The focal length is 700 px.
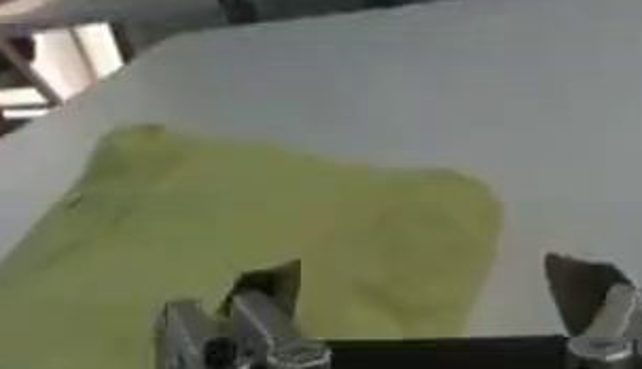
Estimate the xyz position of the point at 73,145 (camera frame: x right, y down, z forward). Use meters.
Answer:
(-0.198, -0.033, 0.596)

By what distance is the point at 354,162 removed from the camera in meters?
0.390

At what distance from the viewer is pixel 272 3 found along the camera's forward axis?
1.227 m

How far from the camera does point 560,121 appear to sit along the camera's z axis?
0.347 m

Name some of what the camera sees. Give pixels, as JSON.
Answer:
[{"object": "T-shirt", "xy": [212, 278]}]

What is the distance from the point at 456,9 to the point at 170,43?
1.201 ft

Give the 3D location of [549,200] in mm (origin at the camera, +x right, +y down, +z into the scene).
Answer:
(98, 7, 294)

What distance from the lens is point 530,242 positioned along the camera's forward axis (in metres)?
0.275

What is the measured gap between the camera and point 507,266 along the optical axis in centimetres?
26.9

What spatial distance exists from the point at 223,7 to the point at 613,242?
3.390ft

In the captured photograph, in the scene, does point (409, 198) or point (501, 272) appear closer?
point (501, 272)

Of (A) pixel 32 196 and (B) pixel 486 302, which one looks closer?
(B) pixel 486 302

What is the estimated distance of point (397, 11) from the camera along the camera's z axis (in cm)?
61.0

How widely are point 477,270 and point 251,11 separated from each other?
99.6cm

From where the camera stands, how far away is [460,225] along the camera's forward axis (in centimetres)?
29.5

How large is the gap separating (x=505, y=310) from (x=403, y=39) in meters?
0.331

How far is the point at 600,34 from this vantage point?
42.1cm

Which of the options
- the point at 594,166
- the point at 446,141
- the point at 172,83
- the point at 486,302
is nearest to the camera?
the point at 486,302
